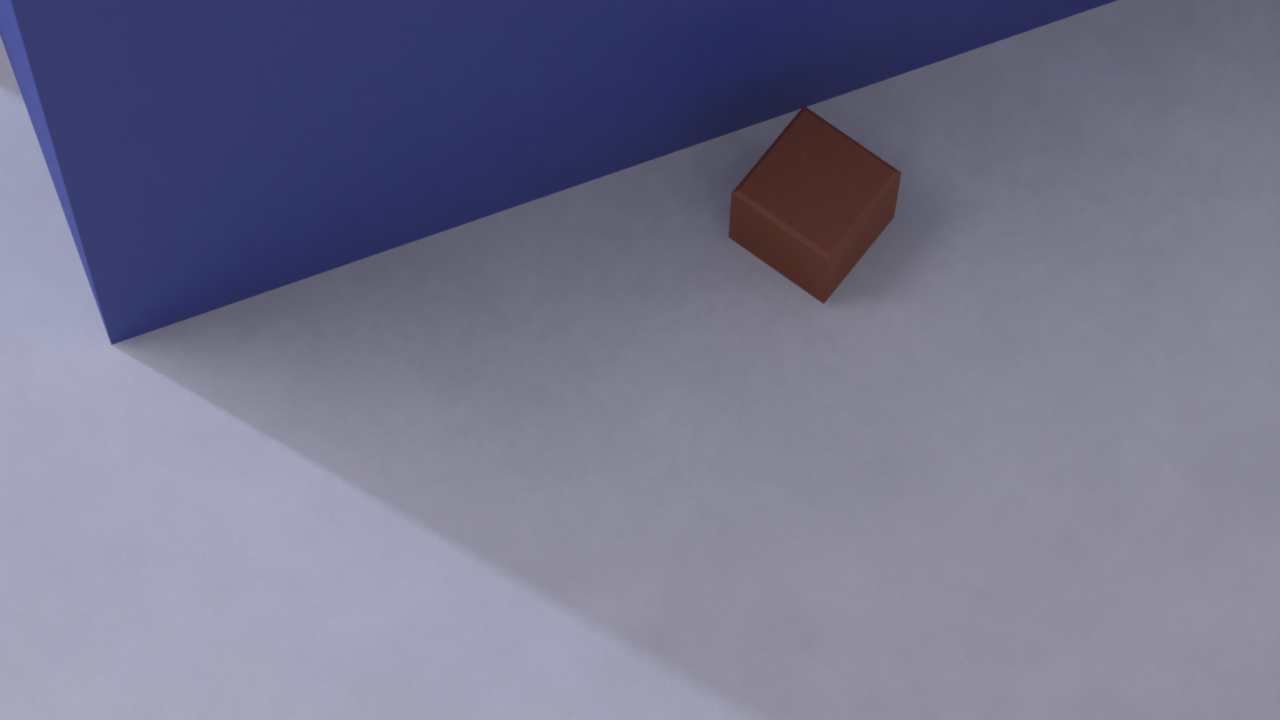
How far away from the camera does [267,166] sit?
1.079 metres

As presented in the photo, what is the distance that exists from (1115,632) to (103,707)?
0.882 feet

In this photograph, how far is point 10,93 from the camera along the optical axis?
46.17 inches

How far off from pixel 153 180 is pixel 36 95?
0.055m

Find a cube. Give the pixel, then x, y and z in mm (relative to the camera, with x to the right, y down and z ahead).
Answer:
(813, 204), at (47, -42, 1127)

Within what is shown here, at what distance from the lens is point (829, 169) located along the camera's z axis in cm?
113.0

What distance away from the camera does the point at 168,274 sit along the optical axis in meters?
1.117

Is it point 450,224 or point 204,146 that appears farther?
point 450,224

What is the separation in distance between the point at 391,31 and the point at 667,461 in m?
0.162

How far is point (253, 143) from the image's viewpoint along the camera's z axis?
1.063m

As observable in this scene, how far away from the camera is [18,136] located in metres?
1.168

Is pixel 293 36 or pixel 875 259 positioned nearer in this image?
pixel 293 36

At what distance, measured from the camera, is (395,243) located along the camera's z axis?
1.154 meters

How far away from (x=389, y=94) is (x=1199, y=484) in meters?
0.246

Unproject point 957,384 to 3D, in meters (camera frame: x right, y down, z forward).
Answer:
(0.086, 0.007, 1.143)

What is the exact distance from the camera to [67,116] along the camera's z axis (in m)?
1.012

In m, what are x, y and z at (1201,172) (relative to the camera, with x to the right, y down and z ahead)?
(0.156, -0.052, 1.167)
